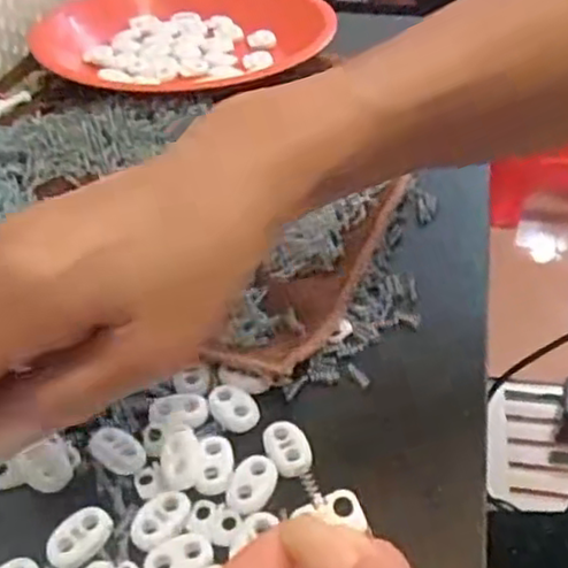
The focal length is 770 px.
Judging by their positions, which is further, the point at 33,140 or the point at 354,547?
the point at 33,140

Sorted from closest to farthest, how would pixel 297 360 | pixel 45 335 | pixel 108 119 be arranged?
pixel 45 335
pixel 297 360
pixel 108 119

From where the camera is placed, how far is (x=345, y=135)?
0.244 meters

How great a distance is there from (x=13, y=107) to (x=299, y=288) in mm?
247

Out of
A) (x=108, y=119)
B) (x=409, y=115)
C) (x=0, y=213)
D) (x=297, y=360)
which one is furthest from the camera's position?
(x=108, y=119)

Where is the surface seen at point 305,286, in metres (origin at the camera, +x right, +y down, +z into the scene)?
(0.010, 0.001, 0.350)

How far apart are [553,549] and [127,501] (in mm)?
530

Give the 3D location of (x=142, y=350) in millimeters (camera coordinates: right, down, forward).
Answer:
(-43, 20, 237)

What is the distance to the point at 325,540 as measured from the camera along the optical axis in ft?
0.620

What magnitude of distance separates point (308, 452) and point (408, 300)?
0.094 metres

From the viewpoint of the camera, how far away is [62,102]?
477 mm

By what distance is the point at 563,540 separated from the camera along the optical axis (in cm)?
69.0

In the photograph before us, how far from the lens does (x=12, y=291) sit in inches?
8.43

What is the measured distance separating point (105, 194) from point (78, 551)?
0.119m

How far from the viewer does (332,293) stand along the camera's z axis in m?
0.342

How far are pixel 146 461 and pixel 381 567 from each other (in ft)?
0.433

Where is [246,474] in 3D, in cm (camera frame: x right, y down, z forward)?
(-1.3, 6.8, 28.1)

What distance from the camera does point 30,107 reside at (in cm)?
47.9

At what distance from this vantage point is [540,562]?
688mm

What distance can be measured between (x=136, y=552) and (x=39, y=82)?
34.8 cm

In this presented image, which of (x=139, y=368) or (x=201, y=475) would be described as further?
(x=201, y=475)

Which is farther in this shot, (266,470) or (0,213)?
(0,213)

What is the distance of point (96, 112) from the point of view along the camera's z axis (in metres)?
0.454
